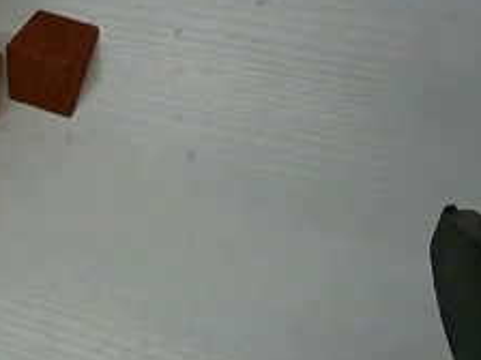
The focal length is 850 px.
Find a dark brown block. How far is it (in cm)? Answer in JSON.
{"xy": [50, 48], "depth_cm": 33.9}
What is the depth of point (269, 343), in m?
0.328
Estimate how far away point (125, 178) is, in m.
0.346
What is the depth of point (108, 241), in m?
0.345
